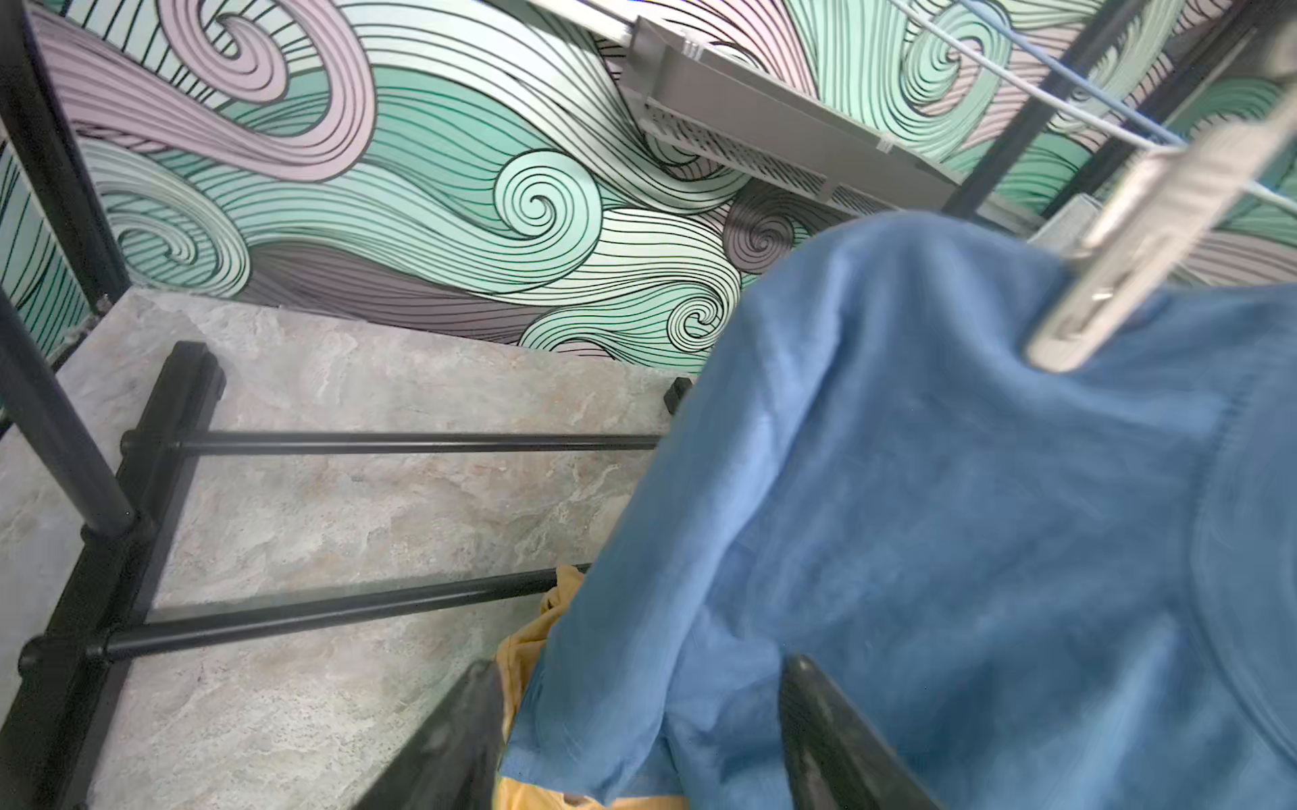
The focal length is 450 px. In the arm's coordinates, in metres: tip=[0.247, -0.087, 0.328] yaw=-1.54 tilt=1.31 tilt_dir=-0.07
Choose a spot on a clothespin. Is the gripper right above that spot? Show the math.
Clothespin: at (1150, 232)
Going straight down, the gripper lands: below the picture
Offset right in the picture: about 0.096 m
Offset up in the picture: about 0.074 m
Picture right, in the arm's axes = (cos(yaw), sin(yaw)) = (cos(-1.54), sin(-1.54)) = (0.031, -1.000)
Picture up, in the arm's axes = (-sin(yaw), cos(yaw)) = (1.000, 0.031)
Move = offset right * picture right + offset up * picture up = 0.096 * (0.031, -1.000) + 0.074 * (1.000, 0.031) = (0.077, -0.094) m
Goal = tip + move = (0.247, -0.087) + (0.077, -0.094) = (0.324, -0.181) m
Length of the move = sqrt(0.077^2 + (-0.094)^2) = 0.122 m
Lined up (within 0.02 m)? 0.122 >= 0.02, so no
